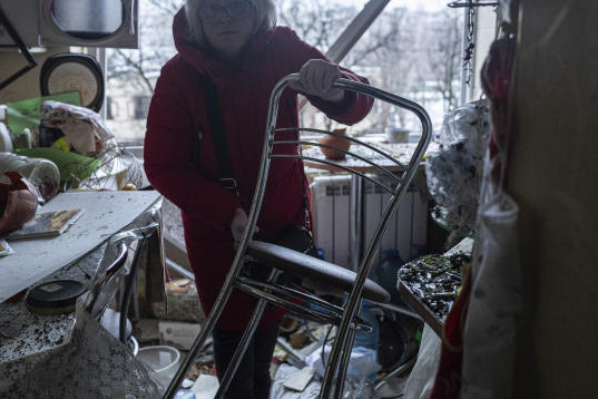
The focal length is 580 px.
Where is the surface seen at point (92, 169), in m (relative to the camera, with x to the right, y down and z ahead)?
(-0.76, -0.11, 2.09)

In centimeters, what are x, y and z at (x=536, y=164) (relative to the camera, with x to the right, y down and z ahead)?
(24, -4, 61)

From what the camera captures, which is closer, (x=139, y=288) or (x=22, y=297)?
(x=22, y=297)

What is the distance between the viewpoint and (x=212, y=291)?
63.5 inches

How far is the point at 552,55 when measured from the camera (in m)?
0.57

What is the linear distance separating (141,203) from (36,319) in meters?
0.72

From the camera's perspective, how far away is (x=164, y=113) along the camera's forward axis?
154 centimetres

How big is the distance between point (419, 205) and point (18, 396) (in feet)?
7.37

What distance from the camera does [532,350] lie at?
64 centimetres

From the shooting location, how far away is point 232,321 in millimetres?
1574

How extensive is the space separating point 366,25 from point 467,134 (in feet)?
5.73

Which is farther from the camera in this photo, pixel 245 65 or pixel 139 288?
pixel 139 288

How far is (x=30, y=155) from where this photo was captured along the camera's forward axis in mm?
1982

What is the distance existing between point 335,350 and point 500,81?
2.37 ft

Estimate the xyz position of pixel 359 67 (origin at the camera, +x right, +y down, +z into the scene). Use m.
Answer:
(0.32, -0.72, 3.17)

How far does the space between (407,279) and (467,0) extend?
685 mm

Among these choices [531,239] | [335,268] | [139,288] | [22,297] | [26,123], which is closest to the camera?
[531,239]

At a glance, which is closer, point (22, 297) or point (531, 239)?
point (531, 239)

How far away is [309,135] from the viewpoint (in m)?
3.16

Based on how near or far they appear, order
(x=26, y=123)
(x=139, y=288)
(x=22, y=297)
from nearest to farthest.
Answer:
1. (x=22, y=297)
2. (x=26, y=123)
3. (x=139, y=288)

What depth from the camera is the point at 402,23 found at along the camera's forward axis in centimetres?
317

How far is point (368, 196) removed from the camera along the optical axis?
2.82 meters

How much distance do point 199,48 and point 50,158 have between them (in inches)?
33.2
